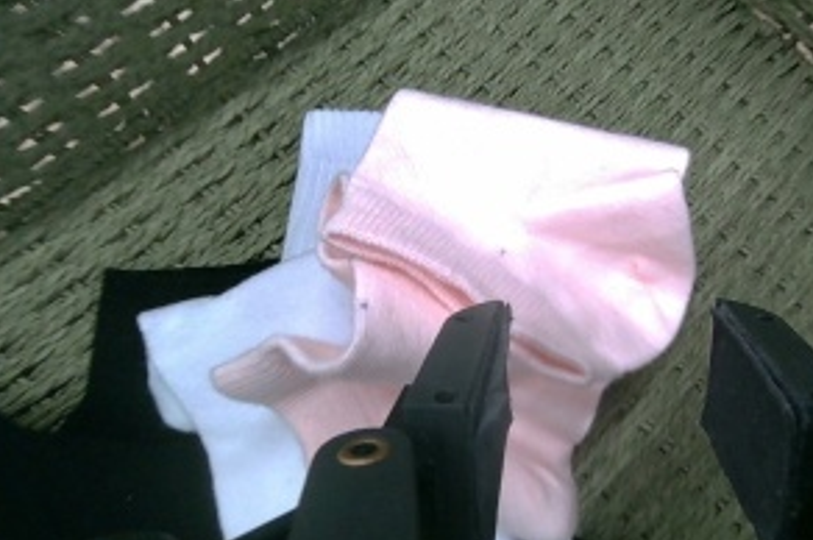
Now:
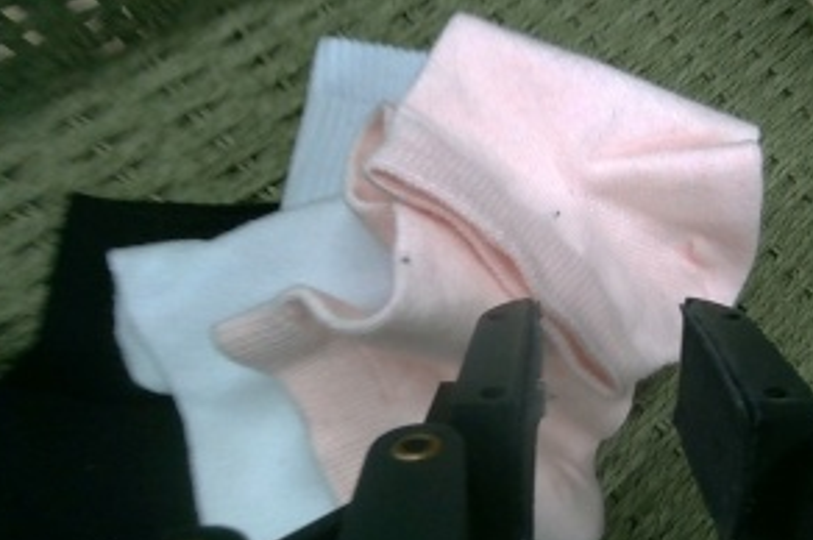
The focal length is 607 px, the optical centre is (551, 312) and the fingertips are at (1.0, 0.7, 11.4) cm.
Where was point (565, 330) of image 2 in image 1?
[523, 343]
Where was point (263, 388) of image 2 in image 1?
[268, 419]
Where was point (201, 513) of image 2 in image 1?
[225, 531]
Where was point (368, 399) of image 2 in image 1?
[355, 422]
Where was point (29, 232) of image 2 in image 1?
[78, 306]
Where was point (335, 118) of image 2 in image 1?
[323, 179]
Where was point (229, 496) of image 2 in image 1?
[247, 515]
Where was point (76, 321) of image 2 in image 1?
[116, 376]
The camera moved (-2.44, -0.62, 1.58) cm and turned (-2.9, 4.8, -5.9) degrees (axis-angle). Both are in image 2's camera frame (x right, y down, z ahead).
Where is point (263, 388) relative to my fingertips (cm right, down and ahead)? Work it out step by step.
In image 1: (268, 419)
Lens distortion: small
Corrected for the turn = (268, 419) rotated by (2.9, -4.8, 5.9) degrees = (197, 358)
Disparity in x = 197 - 263 = -66 px
Pixels from centre = 197 - 551 = -354 px
Depth = (focal length * move right - pixels from centre * move ahead) / disparity = (607 * (-2.44) - (-354) * 1.58) / (-66) = (-1481.08 - (-559.32)) / (-66) = -921.76 / (-66) = 14.0 cm
Right of the camera = (x - centre x) * depth / focal length = (263 - 551) * 14.0 / 607 = -6.6 cm
Down from the camera = (y - centre y) * depth / focal length = (388 - 312) * 14.0 / 607 = 1.8 cm
From the fingertips = (right, down, depth) - fingertips = (-6.6, 1.8, 14.0) - (1.0, 0.7, 11.4) = (-7.6, 1.1, 2.6) cm
Between the fingers? no
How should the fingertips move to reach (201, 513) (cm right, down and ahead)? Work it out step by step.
In image 1: (225, 531)
Lens distortion: small
Corrected for the turn = (225, 531) rotated by (2.9, -4.8, 5.9) degrees = (142, 469)
Disparity in x = 142 - 201 = -59 px
Pixels from centre = 142 - 551 = -409 px
Depth = (focal length * move right - pixels from centre * move ahead) / disparity = (607 * (-2.44) - (-409) * 1.58) / (-59) = (-1481.08 - (-646.22)) / (-59) = -834.86 / (-59) = 14.2 cm
Right of the camera = (x - centre x) * depth / focal length = (201 - 551) * 14.2 / 607 = -8.2 cm
Down from the camera = (y - centre y) * depth / focal length = (513 - 312) * 14.2 / 607 = 4.7 cm
From the fingertips = (right, down, depth) - fingertips = (-8.2, 4.7, 14.2) - (1.0, 0.7, 11.4) = (-9.2, 4.0, 2.8) cm
Between the fingers? no
